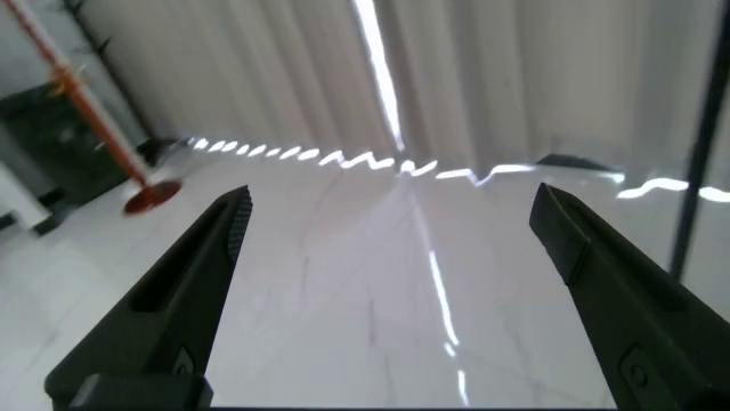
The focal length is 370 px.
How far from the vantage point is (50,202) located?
2.59 m

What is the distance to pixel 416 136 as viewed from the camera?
1.74 metres

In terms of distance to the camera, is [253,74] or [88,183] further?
[88,183]

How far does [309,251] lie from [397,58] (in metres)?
0.88

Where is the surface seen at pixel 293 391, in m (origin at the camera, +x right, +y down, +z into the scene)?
(-0.198, 0.525, 1.061)

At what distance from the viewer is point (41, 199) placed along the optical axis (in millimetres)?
2547

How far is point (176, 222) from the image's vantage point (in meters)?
2.10

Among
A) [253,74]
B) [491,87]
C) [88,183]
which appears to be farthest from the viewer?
[88,183]

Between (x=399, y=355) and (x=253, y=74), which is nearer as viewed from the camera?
(x=399, y=355)

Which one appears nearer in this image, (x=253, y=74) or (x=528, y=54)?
(x=528, y=54)

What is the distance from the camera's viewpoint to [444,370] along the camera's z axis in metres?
0.98

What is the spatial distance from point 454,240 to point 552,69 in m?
0.72

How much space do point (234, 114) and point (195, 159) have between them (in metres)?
0.66

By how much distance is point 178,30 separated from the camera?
7.134ft

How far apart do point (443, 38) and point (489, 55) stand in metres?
0.19

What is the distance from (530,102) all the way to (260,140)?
1695 mm

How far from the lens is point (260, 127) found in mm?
2379

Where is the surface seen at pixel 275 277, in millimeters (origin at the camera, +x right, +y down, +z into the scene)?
(-350, 280, 1492)

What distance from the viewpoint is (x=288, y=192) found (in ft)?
6.65

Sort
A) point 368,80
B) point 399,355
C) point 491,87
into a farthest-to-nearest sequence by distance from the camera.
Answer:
1. point 368,80
2. point 491,87
3. point 399,355

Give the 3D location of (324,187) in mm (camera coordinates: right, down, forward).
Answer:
(-200, -108, 1955)

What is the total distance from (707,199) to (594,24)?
2.188ft

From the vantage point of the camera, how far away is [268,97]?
7.022ft
